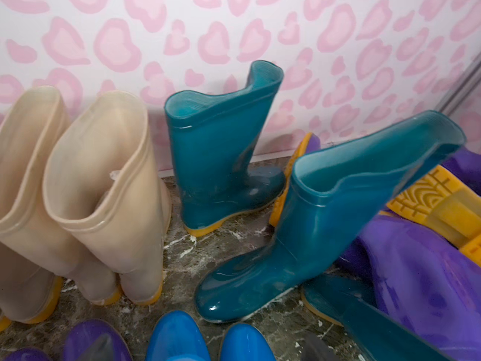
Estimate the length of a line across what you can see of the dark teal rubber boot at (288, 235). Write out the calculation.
Actual span ≈ 34.6 cm
Edges: (201, 315), (424, 112)
Span in pixels = √((424 − 201)² + (315 − 112)²) = 302 px
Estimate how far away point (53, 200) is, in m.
0.20
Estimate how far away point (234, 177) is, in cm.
39.7
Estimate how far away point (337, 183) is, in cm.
19.6
